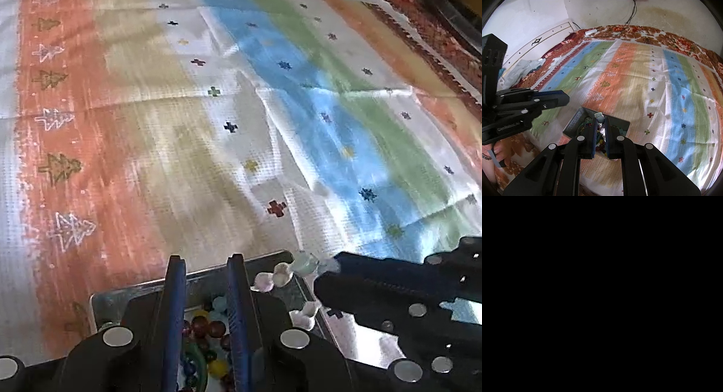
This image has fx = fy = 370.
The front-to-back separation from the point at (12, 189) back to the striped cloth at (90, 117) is 0.081 m.
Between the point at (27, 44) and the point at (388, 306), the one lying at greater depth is the point at (27, 44).
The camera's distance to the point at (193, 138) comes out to 0.389 m.
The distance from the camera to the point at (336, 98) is 0.518 m.
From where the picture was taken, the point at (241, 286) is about 0.100 m away.
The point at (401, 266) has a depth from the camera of 0.149 m.
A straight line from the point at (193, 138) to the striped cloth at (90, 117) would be 0.113 m long.
